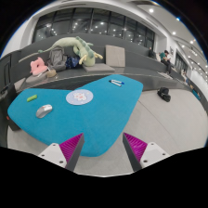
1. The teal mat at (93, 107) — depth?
Around 49.3 cm.
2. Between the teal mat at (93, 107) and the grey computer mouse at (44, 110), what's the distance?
Around 30.8 cm.
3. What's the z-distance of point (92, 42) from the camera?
Around 153.7 cm.
